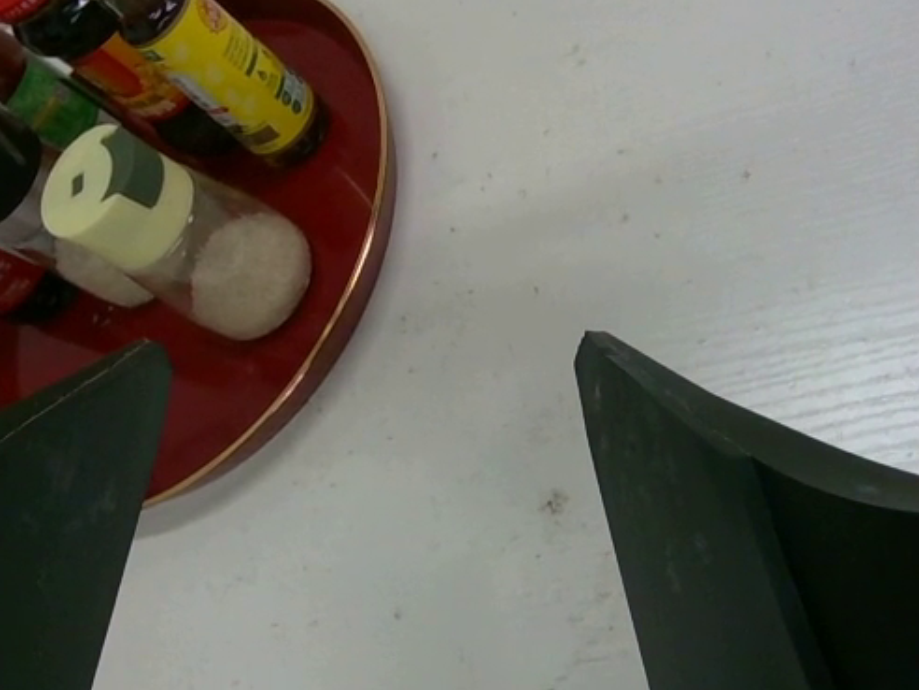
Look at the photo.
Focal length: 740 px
The left/right gap between the gripper fingers and the yellow brown-capped bottle at pixel (178, 27) measures 8.1 cm to the left.
Relative to the jaws, the side-to-side position of the round red tray at pixel (236, 391) is 6.7 cm to the left.
Horizontally, the red-lidded jar at pixel (62, 25) is offset from the gripper to the left.
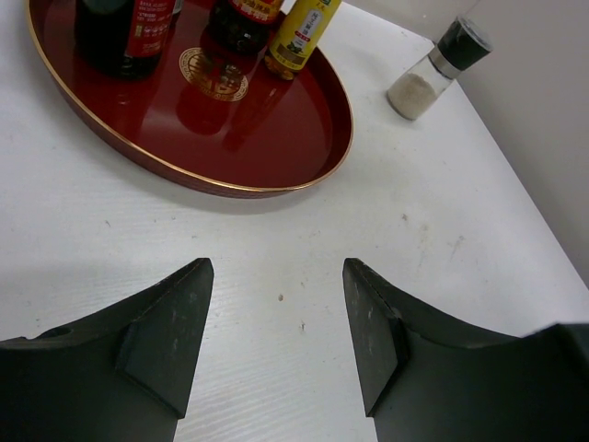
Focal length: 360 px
The left/right gap between the gripper fingers and the red tray at pixel (252, 133) measures 2.8 cm to the left.
Relative to the jaws, the side-to-side position of the yellow bottle at pixel (301, 29) is 1.8 cm to the right.
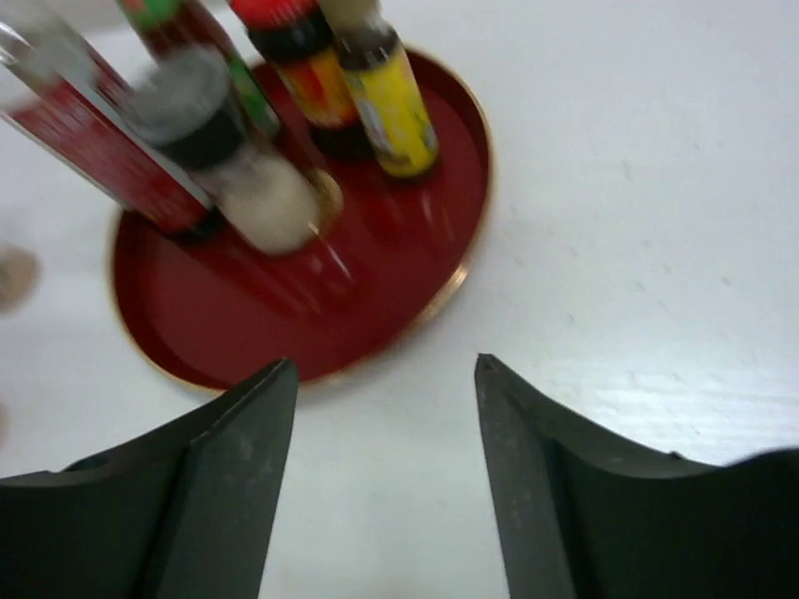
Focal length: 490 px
The left/right gap between the gripper fingers and the yellow brown-capped bottle at pixel (372, 59) measures 0.9 cm to the left.
Relative to the jaws, the side-to-side position of the round red tray at pixel (212, 311) is 13.2 cm to the left.
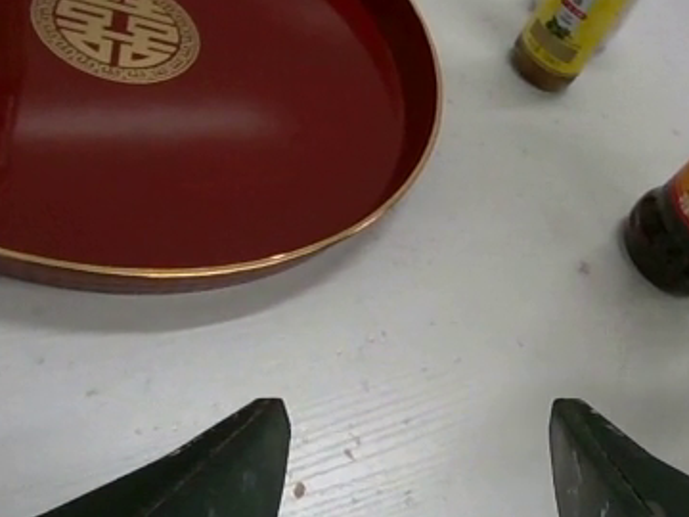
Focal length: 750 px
The left/right gap between the gripper fingers and the red tray at pixel (192, 96) measures 10.6 cm to the left.
